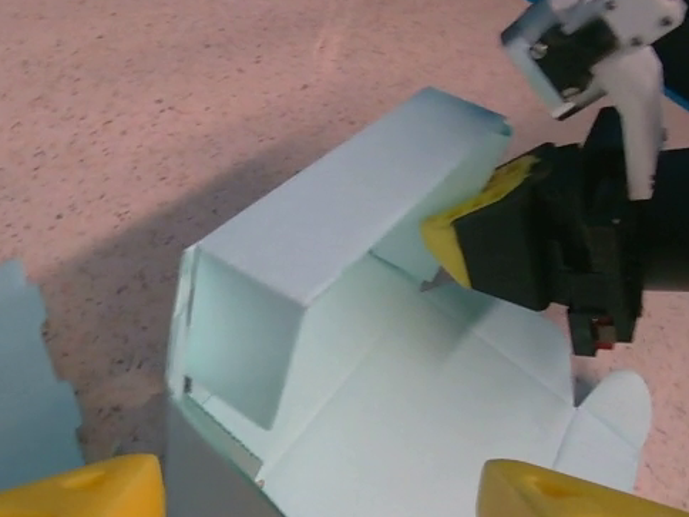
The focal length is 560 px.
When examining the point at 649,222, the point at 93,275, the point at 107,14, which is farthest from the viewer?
the point at 107,14

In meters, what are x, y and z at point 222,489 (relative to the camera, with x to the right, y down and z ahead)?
(-0.032, 0.060, 0.139)

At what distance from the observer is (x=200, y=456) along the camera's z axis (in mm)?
141

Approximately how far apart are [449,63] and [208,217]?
0.300 m

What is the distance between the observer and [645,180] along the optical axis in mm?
203

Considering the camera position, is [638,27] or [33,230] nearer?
[638,27]

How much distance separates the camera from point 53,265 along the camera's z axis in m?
0.245

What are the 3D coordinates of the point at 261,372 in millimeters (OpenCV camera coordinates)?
(-24, 33, 156)

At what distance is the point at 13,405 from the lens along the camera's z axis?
19.7 centimetres

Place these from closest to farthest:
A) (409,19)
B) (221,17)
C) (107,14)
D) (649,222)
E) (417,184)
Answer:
(417,184)
(649,222)
(107,14)
(221,17)
(409,19)

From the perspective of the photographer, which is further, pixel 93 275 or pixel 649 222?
pixel 93 275

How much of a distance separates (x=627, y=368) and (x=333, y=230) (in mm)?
248

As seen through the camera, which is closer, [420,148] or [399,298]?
[420,148]

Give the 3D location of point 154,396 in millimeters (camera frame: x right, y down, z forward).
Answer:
(-79, 57, 223)

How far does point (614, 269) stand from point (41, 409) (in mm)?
214

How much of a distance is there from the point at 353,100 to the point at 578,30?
0.779 ft

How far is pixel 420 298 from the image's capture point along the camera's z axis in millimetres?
309

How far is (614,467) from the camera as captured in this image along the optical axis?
0.918 feet

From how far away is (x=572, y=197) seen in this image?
22.1 cm

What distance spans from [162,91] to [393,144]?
204mm

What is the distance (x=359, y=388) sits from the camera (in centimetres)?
26.0

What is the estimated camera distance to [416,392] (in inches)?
10.58

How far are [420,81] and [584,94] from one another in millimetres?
276
